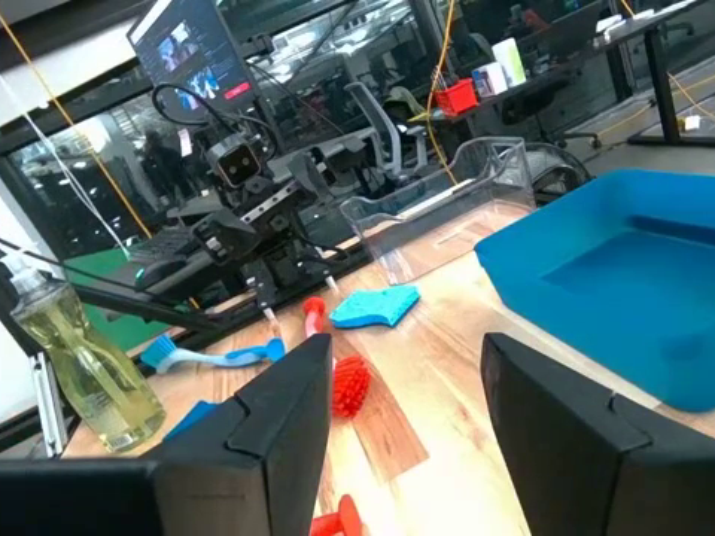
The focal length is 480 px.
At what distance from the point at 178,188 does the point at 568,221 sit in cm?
352.8

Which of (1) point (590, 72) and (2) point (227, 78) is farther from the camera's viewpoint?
(1) point (590, 72)

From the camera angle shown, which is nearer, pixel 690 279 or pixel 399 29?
pixel 690 279

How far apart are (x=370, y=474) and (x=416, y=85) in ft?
12.179

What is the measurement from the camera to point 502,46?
7.576ft

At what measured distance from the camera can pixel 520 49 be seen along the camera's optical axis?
2449 millimetres

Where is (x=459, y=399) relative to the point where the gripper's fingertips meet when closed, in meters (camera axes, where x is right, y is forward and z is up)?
(0.071, 0.284, -0.090)

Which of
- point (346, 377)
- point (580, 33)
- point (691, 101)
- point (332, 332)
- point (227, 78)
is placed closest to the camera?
point (346, 377)

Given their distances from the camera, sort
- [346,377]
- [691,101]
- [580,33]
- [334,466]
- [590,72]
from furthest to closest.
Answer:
[590,72] → [691,101] → [580,33] → [346,377] → [334,466]

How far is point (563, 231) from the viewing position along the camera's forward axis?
0.504 meters

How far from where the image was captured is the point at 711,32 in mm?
4100

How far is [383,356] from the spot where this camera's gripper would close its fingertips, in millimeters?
406

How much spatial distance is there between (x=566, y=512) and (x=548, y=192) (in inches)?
26.21

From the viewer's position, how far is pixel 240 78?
1.176m

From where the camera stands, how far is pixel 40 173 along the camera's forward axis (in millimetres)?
3412

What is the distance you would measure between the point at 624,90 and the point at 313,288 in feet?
13.990

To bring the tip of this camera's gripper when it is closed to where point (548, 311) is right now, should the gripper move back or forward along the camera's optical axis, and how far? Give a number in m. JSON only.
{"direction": "forward", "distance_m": 0.285}

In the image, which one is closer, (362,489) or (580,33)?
(362,489)

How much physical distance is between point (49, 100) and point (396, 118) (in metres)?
2.294

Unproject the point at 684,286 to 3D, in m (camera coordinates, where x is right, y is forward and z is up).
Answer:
(0.278, 0.401, -0.016)

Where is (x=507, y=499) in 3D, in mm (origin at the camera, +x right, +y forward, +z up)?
(92, 292, -142)

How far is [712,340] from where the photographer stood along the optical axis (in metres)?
0.264

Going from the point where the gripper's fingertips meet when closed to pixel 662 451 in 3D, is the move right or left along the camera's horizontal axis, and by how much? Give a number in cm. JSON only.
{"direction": "right", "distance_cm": 2.3}

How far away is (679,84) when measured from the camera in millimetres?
3811

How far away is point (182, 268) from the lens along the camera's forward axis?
41.28 inches

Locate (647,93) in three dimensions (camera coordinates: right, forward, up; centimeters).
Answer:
(245.3, 399.4, 148.2)
